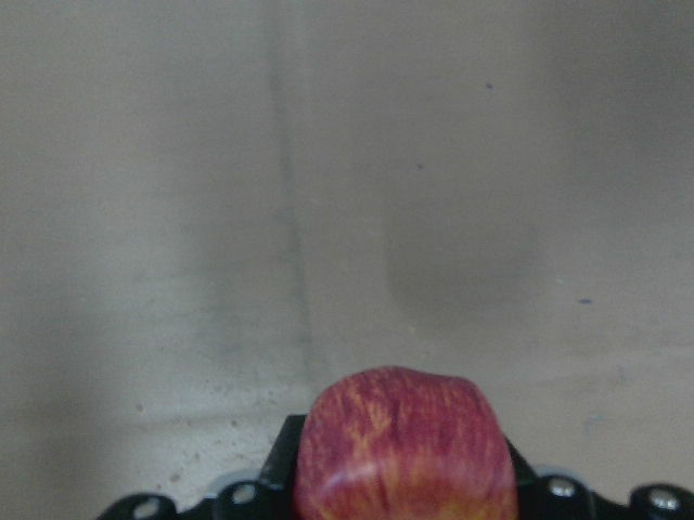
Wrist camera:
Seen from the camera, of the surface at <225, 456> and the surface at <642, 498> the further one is the surface at <225, 456>.
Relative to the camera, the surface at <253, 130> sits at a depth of 23.5cm.
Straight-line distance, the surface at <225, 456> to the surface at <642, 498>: 19.7cm.
